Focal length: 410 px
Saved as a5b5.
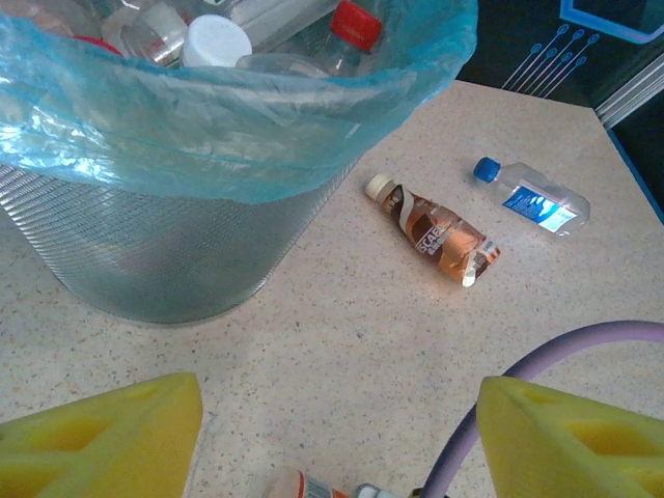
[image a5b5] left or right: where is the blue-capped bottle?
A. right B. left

A

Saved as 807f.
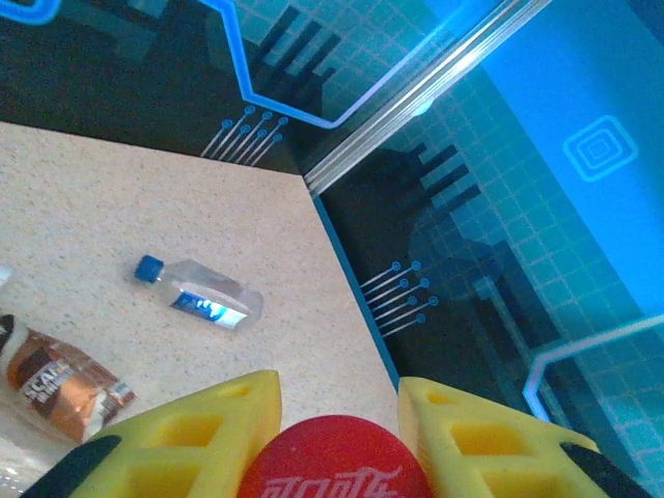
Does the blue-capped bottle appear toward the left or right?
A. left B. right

A

